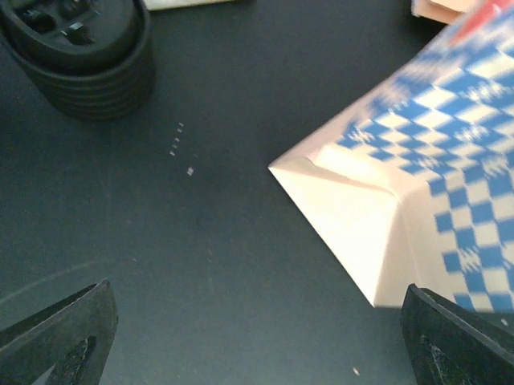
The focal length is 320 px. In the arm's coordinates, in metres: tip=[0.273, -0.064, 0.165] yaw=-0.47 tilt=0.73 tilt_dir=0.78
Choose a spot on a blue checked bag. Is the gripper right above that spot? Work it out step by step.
Blue checked bag: pixel (450, 160)
Spot straight below the gripper: (205, 284)
Gap right in the picture ≈ 0.116 m
Gap up in the picture ≈ 0.069 m
Picture right, in the arm's axes = (cos(yaw), sin(yaw)) = (cos(-0.47), sin(-0.47)) = (0.892, -0.453)
Picture up, in the arm's axes = (-sin(yaw), cos(yaw)) = (0.453, 0.892)
Move = gap right × picture right + gap up × picture up = 0.116 × (0.892, -0.453) + 0.069 × (0.453, 0.892) = (0.135, 0.009) m
New position = tip + move = (0.273, -0.064) + (0.135, 0.009) = (0.408, -0.055) m
Length of the move = √(0.135² + 0.009²) = 0.135 m
Lined up (within 0.02 m)? 0.135 ≥ 0.02, so no
